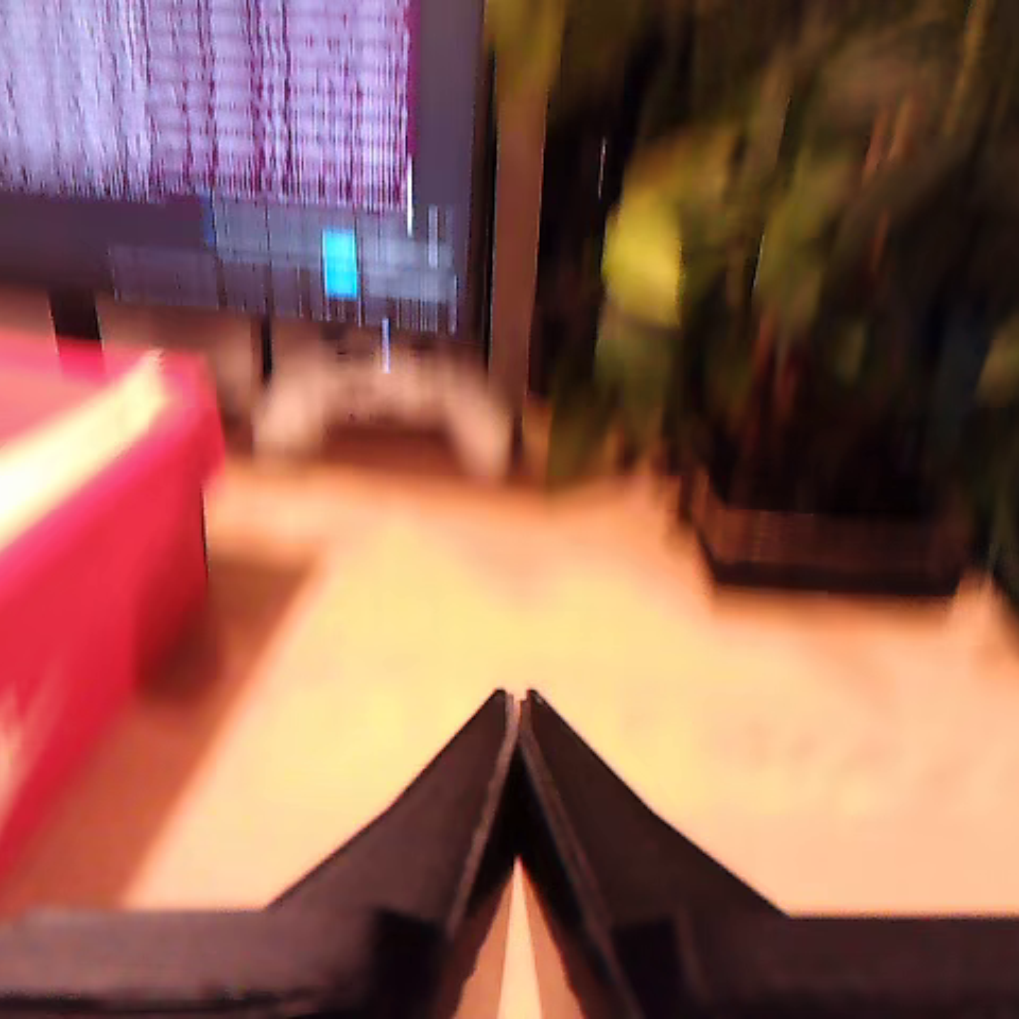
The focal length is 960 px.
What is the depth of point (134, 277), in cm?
46.9
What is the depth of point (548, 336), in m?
0.549
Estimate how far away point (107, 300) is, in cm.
47.8
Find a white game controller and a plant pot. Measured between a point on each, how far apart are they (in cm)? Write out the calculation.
White game controller: pixel (321, 387), depth: about 58.0 cm
Plant pot: pixel (862, 553), depth: about 44.4 cm
Gap in the image plane: about 28.9 cm
Depth gap = 58.0 - 44.4 = 13.6 cm
Distance = sqrt(gap in the image plane^2 + depth gap^2) = sqrt(28.9^2 + 13.6^2) = 31.9 cm
